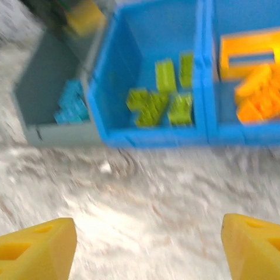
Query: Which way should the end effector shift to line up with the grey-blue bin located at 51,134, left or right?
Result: left
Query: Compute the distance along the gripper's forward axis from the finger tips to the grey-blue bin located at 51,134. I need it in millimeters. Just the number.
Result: 277
